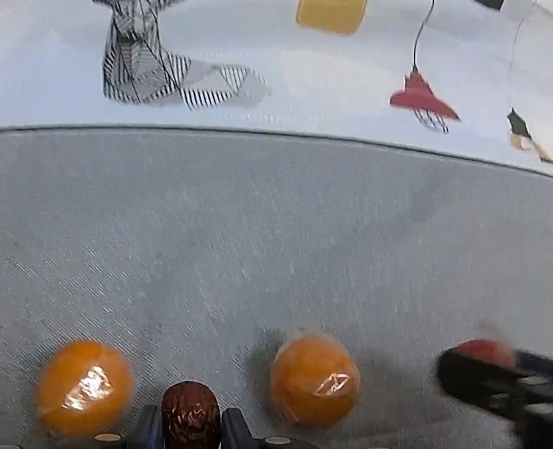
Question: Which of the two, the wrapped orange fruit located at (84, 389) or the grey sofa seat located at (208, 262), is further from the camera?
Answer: The grey sofa seat is deeper.

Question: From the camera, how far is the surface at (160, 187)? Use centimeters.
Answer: It's roughly 26.0 centimeters from the lens.

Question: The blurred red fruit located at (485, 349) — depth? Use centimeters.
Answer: Depth: 18.2 centimeters.

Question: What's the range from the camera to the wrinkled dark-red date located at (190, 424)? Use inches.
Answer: Roughly 5.1 inches.

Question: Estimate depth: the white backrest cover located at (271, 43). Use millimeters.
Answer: Its depth is about 364 millimeters.

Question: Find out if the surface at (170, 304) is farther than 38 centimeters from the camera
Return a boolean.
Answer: False

